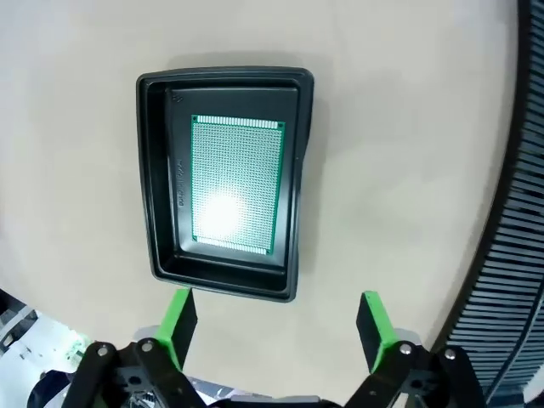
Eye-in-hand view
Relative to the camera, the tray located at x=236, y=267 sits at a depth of two hundred eighty-seven millimetres.
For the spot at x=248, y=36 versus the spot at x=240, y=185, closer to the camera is the spot at x=248, y=36.
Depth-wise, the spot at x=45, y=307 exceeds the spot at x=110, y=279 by eighty-two millimetres.
